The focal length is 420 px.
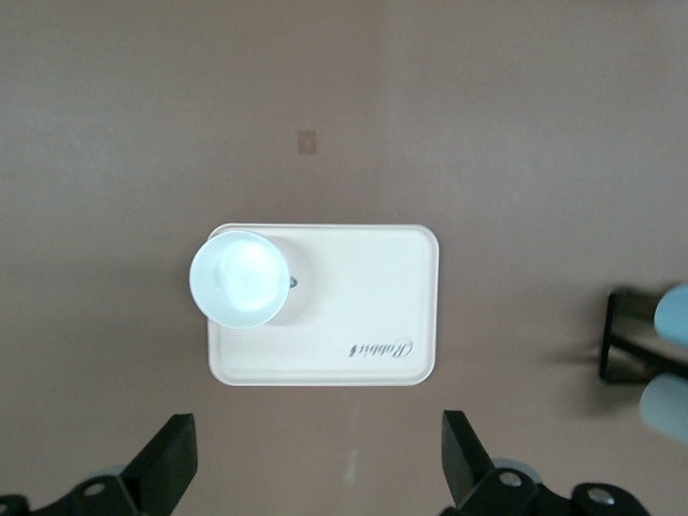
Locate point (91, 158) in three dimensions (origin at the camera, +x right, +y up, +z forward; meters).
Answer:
(-0.328, 0.134, 0.531)

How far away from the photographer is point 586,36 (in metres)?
0.537

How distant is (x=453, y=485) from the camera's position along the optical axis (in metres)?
0.134

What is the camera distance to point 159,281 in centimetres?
55.3

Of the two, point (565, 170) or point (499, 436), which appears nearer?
point (565, 170)

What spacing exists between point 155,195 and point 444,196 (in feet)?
1.245

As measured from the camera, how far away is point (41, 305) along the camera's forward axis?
1.807 ft

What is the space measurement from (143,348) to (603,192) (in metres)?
0.661

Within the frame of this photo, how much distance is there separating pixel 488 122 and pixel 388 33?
17.1 centimetres

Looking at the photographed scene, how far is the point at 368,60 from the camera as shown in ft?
1.738

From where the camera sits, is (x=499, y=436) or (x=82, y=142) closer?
(x=82, y=142)

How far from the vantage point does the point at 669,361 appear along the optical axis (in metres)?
0.504

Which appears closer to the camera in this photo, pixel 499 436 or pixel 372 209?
pixel 372 209

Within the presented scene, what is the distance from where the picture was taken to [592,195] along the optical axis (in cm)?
56.3

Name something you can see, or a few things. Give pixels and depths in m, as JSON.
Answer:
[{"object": "tray", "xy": [355, 312], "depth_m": 0.568}]

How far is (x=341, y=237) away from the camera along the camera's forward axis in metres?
0.555

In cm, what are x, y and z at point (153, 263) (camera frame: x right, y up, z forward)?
(-25.7, -0.2, 55.0)

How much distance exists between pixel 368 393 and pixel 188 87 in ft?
1.545
